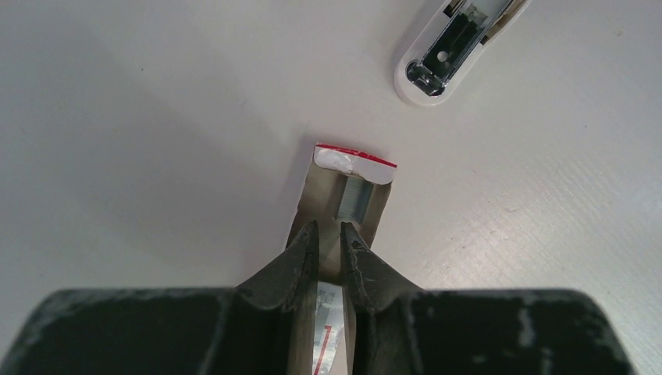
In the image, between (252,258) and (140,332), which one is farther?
(252,258)

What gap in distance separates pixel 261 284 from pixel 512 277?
136 millimetres

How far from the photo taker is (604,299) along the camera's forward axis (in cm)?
16.7

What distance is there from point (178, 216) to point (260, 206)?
0.038 metres

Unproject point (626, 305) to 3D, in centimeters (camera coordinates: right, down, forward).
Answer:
(14.8, 5.8, 16.9)

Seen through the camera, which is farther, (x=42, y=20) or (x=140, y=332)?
(x=42, y=20)

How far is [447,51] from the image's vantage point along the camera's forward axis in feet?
0.469

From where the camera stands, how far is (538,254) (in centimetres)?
16.4

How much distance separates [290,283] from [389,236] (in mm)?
88

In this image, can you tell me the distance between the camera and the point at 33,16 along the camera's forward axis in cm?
14.5

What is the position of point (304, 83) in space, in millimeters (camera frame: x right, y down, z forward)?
(-14, -49, 153)

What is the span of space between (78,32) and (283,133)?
100 mm

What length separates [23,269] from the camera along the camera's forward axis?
154 mm

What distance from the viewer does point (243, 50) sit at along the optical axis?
150 mm

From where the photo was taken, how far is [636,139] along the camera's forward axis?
161 mm

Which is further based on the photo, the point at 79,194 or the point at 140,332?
the point at 79,194

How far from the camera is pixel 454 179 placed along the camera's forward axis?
0.523 ft

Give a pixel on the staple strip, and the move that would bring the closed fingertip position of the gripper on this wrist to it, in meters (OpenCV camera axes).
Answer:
(355, 199), offset (0.012, -0.013, 0.002)
